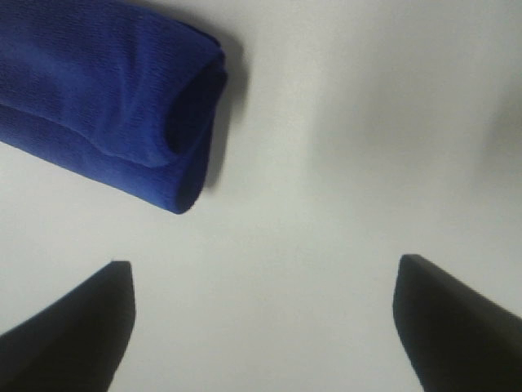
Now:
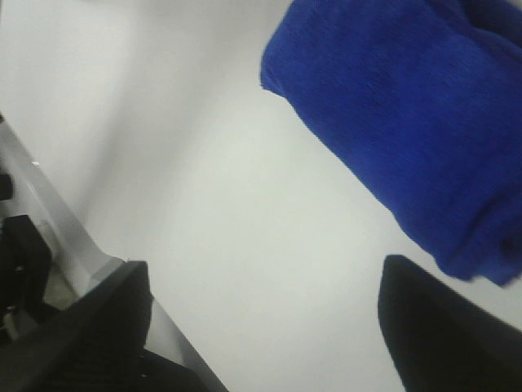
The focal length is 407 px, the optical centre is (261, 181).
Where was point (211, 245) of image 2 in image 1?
[3, 292]
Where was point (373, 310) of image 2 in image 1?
[143, 290]
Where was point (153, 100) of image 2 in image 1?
out of view
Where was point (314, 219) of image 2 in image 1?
[65, 231]
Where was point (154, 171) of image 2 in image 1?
out of view
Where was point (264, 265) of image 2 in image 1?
[51, 291]
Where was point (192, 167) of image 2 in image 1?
out of view
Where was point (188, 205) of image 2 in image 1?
out of view
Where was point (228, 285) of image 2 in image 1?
hidden
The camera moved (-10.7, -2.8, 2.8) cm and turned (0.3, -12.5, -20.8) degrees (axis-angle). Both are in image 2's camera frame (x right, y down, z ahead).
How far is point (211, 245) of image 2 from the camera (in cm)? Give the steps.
Same point in image 1: (3, 292)
Lens distortion: small
Without the rotation = (3, 292) rotated by (-0.3, 12.5, 20.8) degrees = (93, 209)
Disparity in x = 93 - 211 = -118 px
Pixels from centre = 93 - 261 = -168 px
Depth = (focal length · move right - pixels from centre · move ahead) / disparity = (407 · (-10.7) - (-168) · 2.8) / (-118) = (-4354.9 - (-470.4)) / (-118) = -3884.5 / (-118) = 32.9 cm
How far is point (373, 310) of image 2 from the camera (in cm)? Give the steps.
Same point in image 1: (143, 290)
Lens distortion: small
Without the rotation = (143, 290) rotated by (-0.3, 12.5, 20.8) degrees = (203, 256)
Disparity in x = 203 - 373 = -170 px
Pixels from centre = 203 - 261 = -58 px
Depth = (focal length · move right - pixels from centre · move ahead) / disparity = (407 · (-10.7) - (-58) · 2.8) / (-170) = (-4354.9 - (-162.4)) / (-170) = -4192.5 / (-170) = 24.7 cm
